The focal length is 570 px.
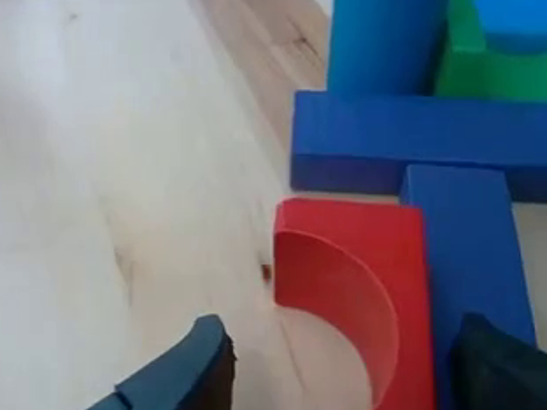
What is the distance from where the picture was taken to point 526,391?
0.074m

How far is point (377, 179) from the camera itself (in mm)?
130

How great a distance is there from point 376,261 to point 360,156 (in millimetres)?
36

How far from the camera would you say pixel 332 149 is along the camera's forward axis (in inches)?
5.00

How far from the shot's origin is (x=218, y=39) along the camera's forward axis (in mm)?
160

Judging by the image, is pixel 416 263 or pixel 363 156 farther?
pixel 363 156

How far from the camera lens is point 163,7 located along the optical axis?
6.60 inches

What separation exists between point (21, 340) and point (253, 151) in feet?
0.214

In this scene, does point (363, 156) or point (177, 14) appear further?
point (177, 14)

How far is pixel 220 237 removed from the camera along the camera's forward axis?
121 millimetres

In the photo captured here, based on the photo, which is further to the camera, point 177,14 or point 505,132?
point 177,14

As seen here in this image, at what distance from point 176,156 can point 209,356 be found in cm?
6.2

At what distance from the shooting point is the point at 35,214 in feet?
0.383

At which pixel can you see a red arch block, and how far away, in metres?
(397, 368), 0.086 metres

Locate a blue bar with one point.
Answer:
[484, 281]

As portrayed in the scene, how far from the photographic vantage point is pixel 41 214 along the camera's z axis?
11.7 centimetres

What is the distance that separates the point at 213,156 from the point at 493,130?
0.214ft

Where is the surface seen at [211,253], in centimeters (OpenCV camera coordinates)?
(-1.3, 1.0, 11.7)

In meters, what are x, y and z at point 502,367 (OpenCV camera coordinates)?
(0.033, 0.024, 0.080)

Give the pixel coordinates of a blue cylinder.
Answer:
[388, 0]
